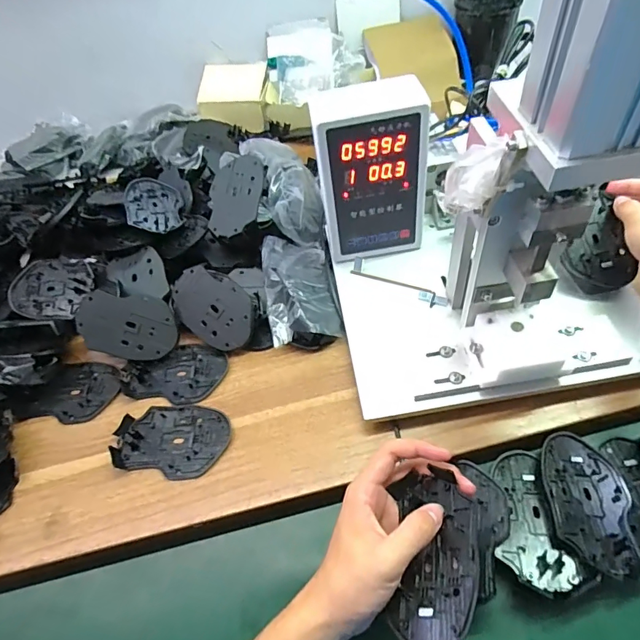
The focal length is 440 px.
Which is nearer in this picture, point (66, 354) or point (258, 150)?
point (66, 354)

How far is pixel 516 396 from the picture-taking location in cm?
41.9

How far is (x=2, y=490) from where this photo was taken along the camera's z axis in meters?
0.42

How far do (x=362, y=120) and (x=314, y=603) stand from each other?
1.300 ft

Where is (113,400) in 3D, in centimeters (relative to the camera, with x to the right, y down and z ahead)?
(-22.5, 8.7, 48.3)

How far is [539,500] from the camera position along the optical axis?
1.261 feet

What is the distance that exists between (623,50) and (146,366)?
47.8cm

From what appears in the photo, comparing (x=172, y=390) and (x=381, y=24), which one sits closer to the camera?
(x=172, y=390)

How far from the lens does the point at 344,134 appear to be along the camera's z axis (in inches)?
16.44

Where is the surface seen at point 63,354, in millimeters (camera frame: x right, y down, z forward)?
(-296, 39, 511)

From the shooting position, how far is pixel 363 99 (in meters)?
0.42

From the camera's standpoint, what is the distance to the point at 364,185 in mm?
461

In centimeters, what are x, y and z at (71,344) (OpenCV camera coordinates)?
(-29.5, 2.9, 52.7)

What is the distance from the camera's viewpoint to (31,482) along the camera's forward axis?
0.43 metres

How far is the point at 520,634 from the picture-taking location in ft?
1.15

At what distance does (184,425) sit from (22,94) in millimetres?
1341

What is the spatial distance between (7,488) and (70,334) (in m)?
0.18

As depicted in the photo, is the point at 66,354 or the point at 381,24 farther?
the point at 381,24

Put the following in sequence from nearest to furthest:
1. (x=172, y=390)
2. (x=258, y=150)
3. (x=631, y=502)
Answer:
(x=631, y=502) < (x=172, y=390) < (x=258, y=150)

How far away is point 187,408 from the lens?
46.8 cm

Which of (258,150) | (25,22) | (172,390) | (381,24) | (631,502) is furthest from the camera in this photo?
(25,22)

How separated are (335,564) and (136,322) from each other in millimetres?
334

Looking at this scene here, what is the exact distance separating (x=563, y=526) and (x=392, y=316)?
240 mm
